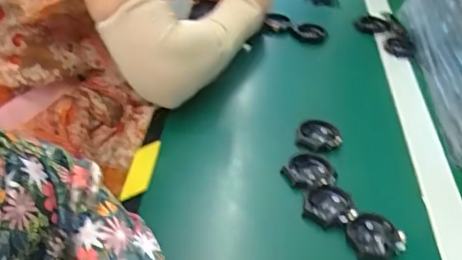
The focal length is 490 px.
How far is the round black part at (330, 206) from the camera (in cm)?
48.3
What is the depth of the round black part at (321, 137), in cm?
57.4
